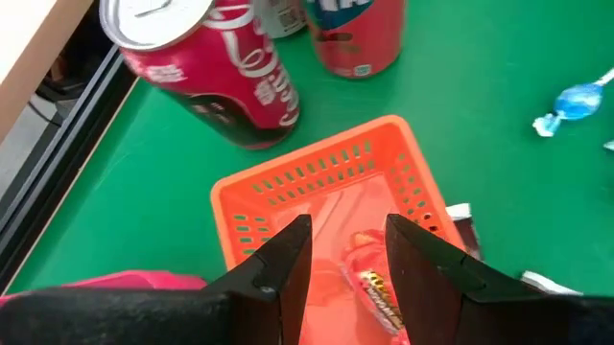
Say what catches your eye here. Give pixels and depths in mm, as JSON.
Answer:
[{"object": "orange basket", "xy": [317, 182], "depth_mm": 204}, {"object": "red wrapped candy", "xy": [369, 278], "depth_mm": 183}]

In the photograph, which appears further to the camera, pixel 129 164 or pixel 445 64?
pixel 129 164

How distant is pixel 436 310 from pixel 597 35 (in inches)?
9.77

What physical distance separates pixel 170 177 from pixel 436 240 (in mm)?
223

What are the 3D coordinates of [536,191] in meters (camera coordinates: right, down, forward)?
(0.143, 0.010, 0.193)

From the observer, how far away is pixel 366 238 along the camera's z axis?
0.658ft

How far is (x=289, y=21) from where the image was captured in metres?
0.239

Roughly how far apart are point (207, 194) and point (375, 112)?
0.141 meters

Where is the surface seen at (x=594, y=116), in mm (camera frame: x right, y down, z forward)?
(181, -38, 196)

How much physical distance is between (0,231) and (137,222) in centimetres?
11.7

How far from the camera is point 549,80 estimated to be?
20.7 cm

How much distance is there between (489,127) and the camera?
0.208 m

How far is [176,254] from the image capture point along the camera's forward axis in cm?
23.4

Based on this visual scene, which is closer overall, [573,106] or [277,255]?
[277,255]

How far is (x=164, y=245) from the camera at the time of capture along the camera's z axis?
23.7 centimetres

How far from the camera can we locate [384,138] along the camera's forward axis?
0.579ft

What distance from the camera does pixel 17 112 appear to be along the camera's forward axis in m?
0.300

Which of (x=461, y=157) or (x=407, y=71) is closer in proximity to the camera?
(x=461, y=157)
